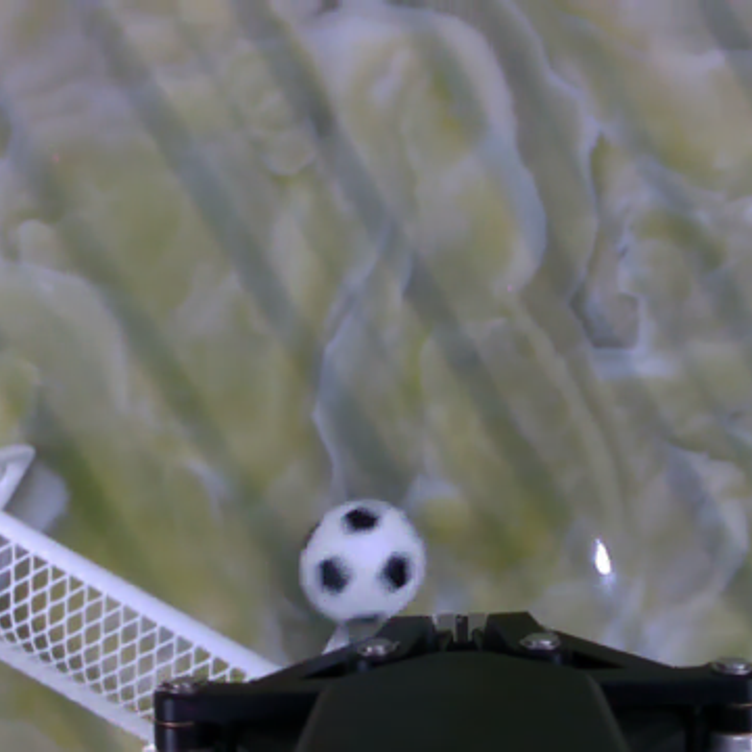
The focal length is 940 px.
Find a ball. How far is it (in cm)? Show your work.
Location: (362, 556)
Endpoints: (301, 560), (425, 560)
Apparent size = 425 - 301 = 124 px
Actual size ≈ 3.6 cm
Distance from the camera = focal length · actual size / apparent size = 940 · 3.6 / 124 = 27.3 cm
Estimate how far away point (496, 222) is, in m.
0.288
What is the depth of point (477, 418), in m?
0.294
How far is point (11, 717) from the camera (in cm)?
29.7
